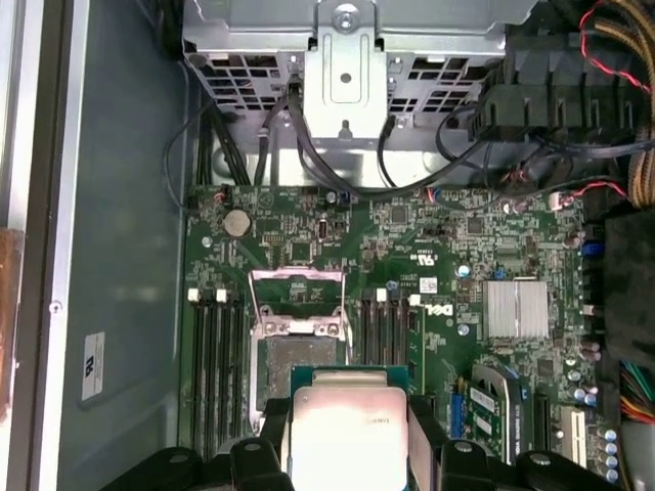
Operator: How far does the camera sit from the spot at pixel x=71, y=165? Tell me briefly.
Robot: The spot at pixel x=71, y=165 is at a depth of 163 mm.
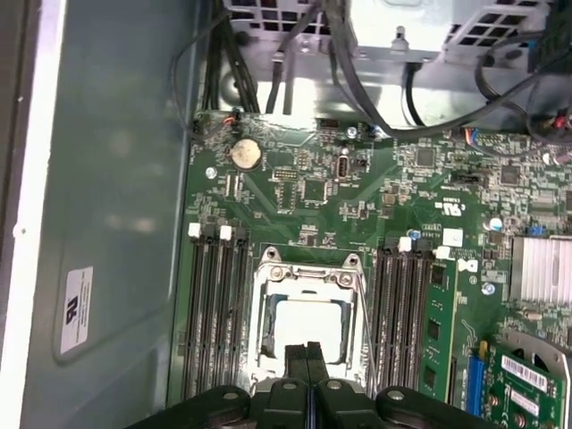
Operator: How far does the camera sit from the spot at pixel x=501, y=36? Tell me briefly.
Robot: The spot at pixel x=501, y=36 is at a depth of 235 mm.
